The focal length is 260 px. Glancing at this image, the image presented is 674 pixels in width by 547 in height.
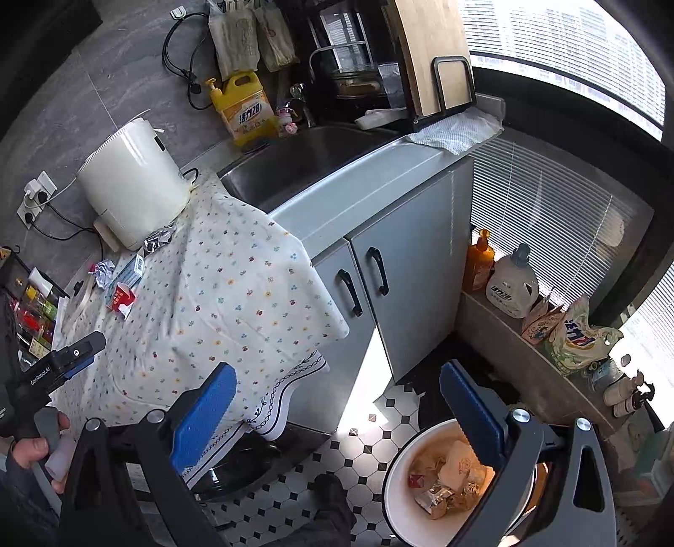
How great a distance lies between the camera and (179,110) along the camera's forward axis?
49.1 centimetres

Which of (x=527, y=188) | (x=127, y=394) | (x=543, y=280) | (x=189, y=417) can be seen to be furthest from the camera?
(x=543, y=280)

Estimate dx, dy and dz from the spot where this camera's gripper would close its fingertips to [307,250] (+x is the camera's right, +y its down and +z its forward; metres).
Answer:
(-0.036, -0.082, 0.184)

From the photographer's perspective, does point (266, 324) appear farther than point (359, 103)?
No

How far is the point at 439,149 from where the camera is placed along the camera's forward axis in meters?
0.35

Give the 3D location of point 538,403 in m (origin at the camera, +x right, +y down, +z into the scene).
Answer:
(0.782, 0.447, 0.699)

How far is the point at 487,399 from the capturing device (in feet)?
0.24

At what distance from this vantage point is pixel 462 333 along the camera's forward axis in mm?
951

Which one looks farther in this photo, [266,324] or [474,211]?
[474,211]

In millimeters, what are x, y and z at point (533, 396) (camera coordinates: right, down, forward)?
(751, 412, 708)

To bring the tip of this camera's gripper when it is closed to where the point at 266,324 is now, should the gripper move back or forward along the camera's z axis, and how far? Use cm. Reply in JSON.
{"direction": "forward", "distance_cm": 19.1}

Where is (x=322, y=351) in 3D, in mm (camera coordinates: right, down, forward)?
(-27, 123, 495)

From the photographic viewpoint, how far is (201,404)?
0.249ft

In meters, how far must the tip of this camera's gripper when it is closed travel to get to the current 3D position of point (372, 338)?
0.47

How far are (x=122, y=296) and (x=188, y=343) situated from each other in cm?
21.5

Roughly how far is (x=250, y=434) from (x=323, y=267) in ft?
1.67

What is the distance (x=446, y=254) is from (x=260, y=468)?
843mm

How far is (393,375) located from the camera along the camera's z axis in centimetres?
87.1

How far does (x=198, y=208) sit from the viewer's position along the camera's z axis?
415 millimetres

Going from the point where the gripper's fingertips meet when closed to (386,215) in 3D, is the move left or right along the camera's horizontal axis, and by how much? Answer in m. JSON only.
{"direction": "right", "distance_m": 0.074}

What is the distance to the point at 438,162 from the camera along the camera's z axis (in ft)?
1.16

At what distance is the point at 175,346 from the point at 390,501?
0.37 metres

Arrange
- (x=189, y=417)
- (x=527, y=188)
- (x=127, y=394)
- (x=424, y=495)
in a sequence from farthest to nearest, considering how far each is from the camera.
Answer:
(x=527, y=188) → (x=424, y=495) → (x=127, y=394) → (x=189, y=417)

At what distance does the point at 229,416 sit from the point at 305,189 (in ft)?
1.24

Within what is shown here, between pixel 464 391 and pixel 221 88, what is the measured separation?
799 millimetres

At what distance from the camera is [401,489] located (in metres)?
0.34

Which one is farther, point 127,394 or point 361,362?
point 361,362
